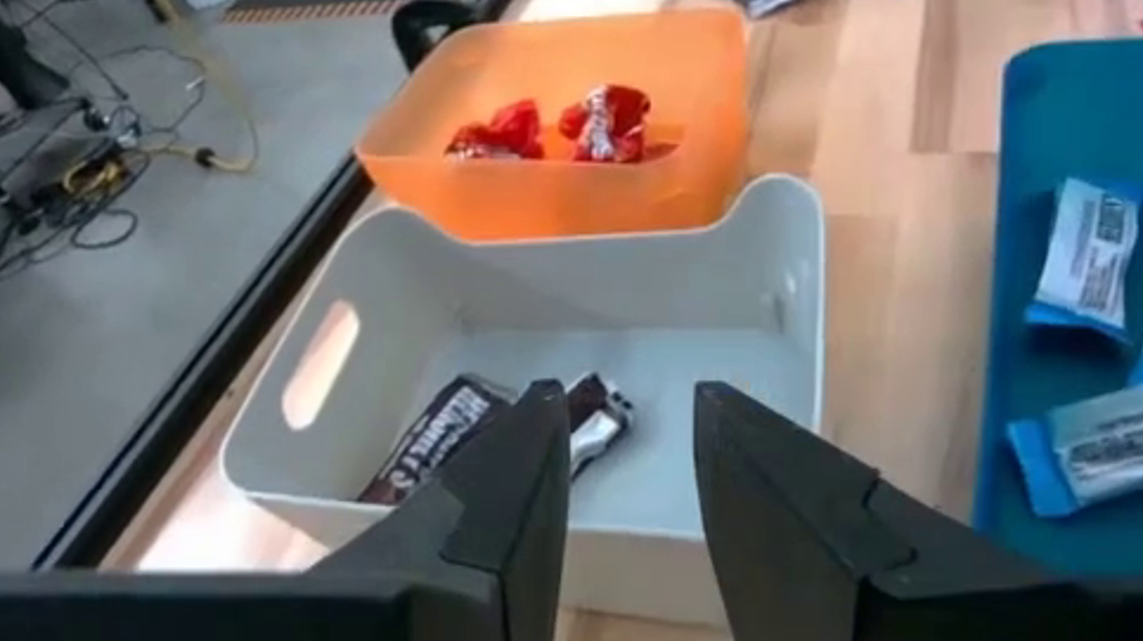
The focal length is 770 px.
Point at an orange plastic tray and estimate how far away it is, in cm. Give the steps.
Position in the image: (668, 50)
Opposite edges: (360, 141), (745, 115)
Size in pixels = √((745 - 360)² + (141 - 115)²) = 386 px
Physical size ≈ 20.1 cm
Depth = focal length × physical size / size in pixels = 770 × 20.1 / 386 = 40.1 cm
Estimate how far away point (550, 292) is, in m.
0.335
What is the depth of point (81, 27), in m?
3.933
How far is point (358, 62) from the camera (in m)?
2.771
